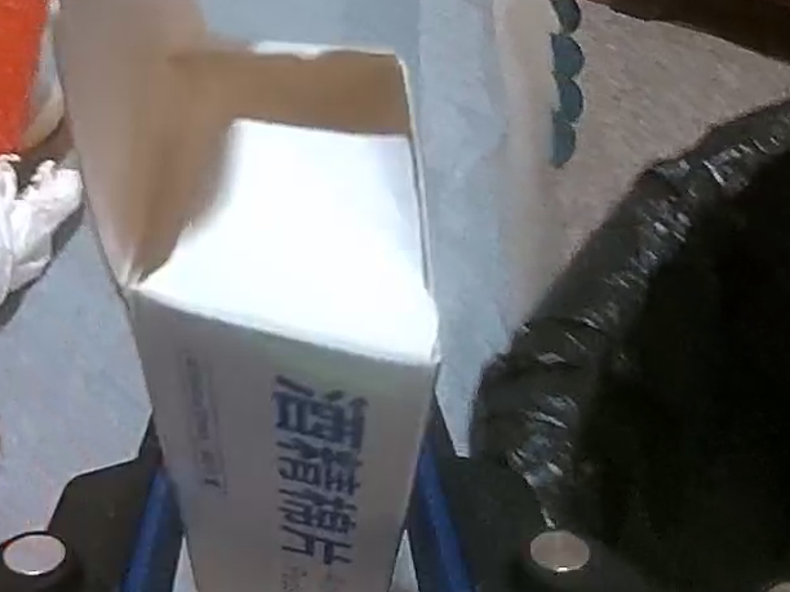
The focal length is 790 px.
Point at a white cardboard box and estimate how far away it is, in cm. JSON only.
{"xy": [253, 179], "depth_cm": 7.9}
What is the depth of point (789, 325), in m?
0.230
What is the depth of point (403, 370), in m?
0.075
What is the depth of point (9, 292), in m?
0.267
